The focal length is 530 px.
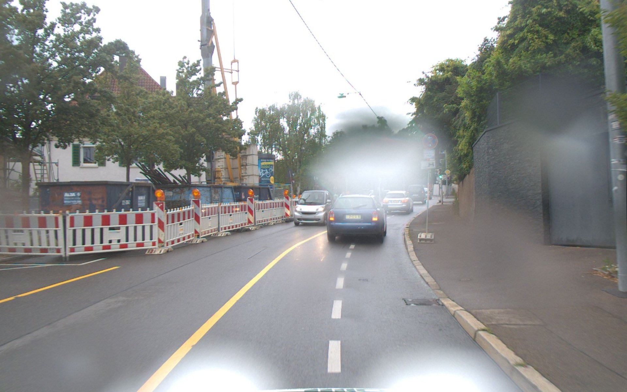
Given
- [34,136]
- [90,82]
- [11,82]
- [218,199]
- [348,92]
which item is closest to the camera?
[11,82]

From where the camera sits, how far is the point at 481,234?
52.4 feet

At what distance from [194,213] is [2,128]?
5.38 metres

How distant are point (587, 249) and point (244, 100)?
1928cm

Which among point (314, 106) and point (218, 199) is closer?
point (218, 199)

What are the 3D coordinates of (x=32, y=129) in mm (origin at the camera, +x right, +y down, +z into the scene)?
(-7917, -1683, 14604)

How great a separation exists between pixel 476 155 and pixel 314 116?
127 feet

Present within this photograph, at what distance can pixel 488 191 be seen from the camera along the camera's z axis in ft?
51.6

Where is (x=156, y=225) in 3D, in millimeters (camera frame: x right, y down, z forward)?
(-4101, 783, 13331)

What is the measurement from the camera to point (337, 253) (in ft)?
43.4

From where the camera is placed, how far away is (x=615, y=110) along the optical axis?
596cm

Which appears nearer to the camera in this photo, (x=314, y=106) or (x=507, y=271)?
(x=507, y=271)

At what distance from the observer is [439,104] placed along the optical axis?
22750mm

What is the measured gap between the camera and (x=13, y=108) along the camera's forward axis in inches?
558

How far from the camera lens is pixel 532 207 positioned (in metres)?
13.0

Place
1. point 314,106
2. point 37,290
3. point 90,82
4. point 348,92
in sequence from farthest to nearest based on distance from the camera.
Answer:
point 314,106
point 348,92
point 90,82
point 37,290

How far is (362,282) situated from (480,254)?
3607mm

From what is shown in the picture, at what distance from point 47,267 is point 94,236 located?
181 cm

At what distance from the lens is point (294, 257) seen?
1234cm

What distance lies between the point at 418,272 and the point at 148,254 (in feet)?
22.5

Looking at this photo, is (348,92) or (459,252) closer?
(459,252)

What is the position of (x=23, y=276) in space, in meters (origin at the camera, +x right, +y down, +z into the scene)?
(-5.58, 1.50, 9.96)

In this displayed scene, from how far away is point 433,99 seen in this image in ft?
80.0
